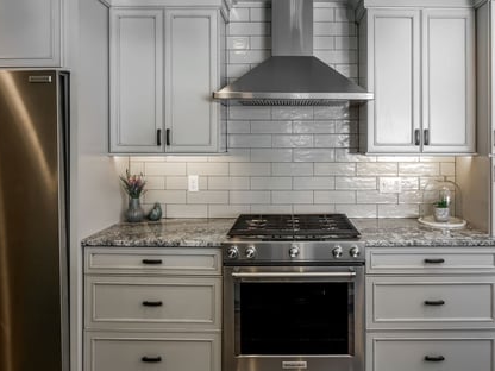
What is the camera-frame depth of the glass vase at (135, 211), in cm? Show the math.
Opposite edges: (134, 197), (134, 222)
Physical span across the view ~ 16.5 cm
Span in the image = 222 - 197 = 25 px
Focal length ~ 450 px
Distance from the camera = focal length * physical span / span in the image = 450 * 16.5 / 25 = 297.0 cm
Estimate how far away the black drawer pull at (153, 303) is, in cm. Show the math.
Opposite edges: (141, 303), (163, 304)
Physical span across the view ~ 11.6 cm
Span in the image = sqrt((163 - 141)**2 + (304 - 303)**2) = 22 px
Distance from the camera = focal length * physical span / span in the image = 450 * 11.6 / 22 = 237.3 cm
